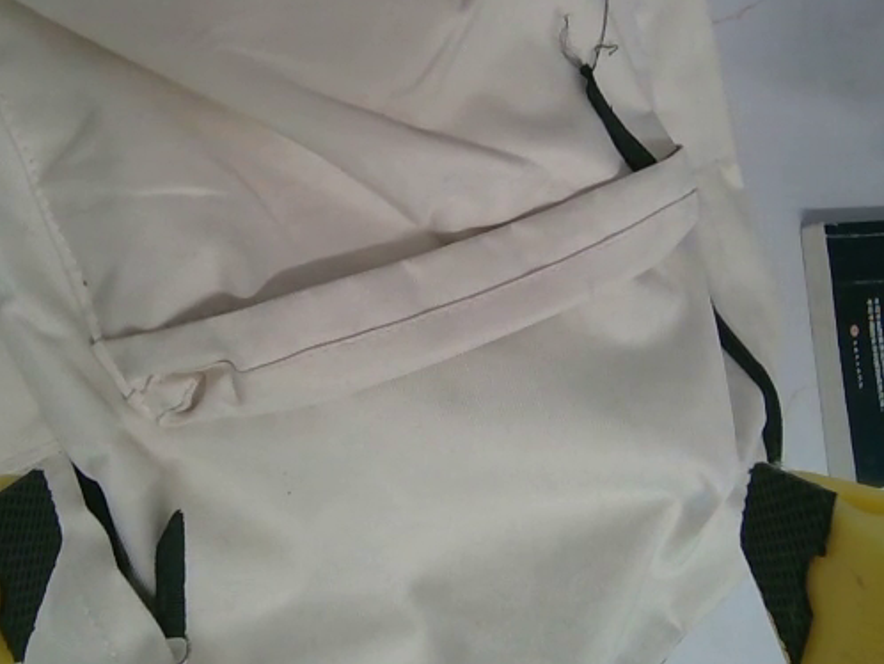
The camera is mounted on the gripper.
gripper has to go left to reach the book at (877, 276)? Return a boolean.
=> False
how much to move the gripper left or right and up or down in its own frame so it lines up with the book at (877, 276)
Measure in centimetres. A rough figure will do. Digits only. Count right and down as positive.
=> 28, 11
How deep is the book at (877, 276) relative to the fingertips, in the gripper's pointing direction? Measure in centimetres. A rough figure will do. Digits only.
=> 28
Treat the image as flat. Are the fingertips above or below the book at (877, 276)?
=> Below
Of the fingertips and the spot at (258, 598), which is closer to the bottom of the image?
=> The spot at (258, 598)
